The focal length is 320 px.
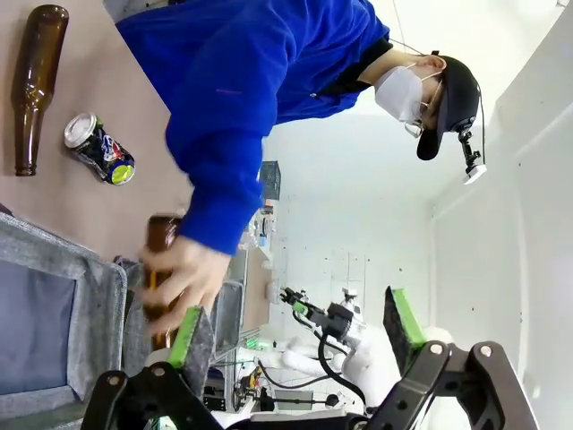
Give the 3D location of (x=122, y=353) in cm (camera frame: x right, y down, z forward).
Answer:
(-26.0, 21.0, 43.6)

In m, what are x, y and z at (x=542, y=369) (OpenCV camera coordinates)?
(1.581, 0.926, 1.400)

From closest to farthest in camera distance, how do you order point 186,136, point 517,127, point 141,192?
point 186,136 → point 141,192 → point 517,127

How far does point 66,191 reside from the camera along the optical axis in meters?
0.37

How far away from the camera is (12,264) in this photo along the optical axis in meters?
0.27

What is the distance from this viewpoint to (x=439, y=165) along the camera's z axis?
9.243 ft

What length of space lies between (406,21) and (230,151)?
1.92 meters

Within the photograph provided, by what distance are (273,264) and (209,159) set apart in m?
3.44

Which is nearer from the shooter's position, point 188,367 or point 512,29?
point 188,367

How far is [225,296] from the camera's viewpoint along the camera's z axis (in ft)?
3.59

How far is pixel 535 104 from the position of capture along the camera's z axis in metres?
1.59

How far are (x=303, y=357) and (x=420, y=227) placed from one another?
239.5 cm

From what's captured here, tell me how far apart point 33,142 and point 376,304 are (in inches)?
142.13

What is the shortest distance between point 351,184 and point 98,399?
3586 millimetres

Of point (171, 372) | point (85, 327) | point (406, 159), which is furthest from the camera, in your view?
point (406, 159)

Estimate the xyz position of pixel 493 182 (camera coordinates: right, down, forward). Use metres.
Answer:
(1.666, -0.304, 2.239)

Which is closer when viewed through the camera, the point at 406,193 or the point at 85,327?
the point at 85,327

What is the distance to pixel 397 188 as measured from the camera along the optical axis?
11.289ft

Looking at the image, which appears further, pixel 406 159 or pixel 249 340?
pixel 406 159

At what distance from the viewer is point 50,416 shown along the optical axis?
10.47 inches

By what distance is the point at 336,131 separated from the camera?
2643mm

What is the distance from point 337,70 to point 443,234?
3093 mm

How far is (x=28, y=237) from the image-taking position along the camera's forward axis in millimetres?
282
